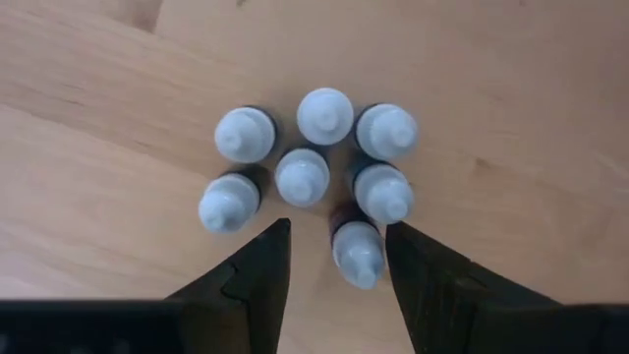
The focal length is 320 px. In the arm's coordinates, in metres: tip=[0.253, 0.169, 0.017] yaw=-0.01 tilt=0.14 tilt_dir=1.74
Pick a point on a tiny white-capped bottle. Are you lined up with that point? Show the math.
Tiny white-capped bottle: pixel (326, 109)
Spot straight below the gripper: (345, 232)
Offset right in the image ~ -0.006 m
Offset up in the image ~ 0.041 m
Image right, in the arm's axes = (cos(yaw), sin(yaw)) = (cos(-0.01), sin(-0.01)) = (1.000, -0.010)
Image up, in the arm's axes = (-sin(yaw), cos(yaw)) = (0.010, 1.000)
Move = offset right * image right + offset up * image up = -0.006 * (1.000, -0.010) + 0.041 * (0.010, 1.000) = (-0.006, 0.041) m
Goal = tip + move = (0.253, 0.169) + (-0.006, 0.041) = (0.247, 0.210) m
Distance to move = sqrt((-0.006)**2 + 0.041**2) = 0.041 m
Lined up (within 0.02 m)? 0.041 >= 0.02, so no
